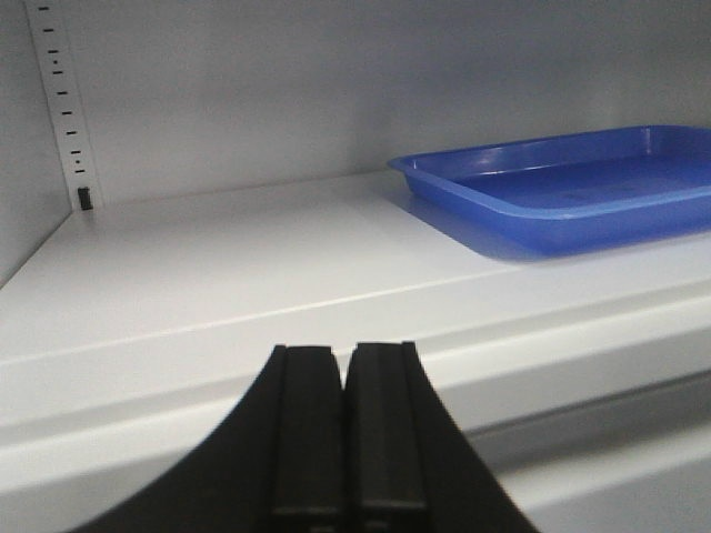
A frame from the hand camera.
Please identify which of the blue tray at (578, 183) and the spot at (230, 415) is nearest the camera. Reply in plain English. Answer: That would be the spot at (230, 415).
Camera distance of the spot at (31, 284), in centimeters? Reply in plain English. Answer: 36.8cm or so.
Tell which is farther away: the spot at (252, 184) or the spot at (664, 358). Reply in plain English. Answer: The spot at (252, 184) is further.
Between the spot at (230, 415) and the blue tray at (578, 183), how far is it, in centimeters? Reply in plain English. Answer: Roughly 47.5cm in a straight line.
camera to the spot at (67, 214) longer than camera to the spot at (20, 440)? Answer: Yep.
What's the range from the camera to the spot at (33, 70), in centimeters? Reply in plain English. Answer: About 52.2cm from the camera.
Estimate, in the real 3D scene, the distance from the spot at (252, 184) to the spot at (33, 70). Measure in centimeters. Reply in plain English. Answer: They're about 23.7cm apart.
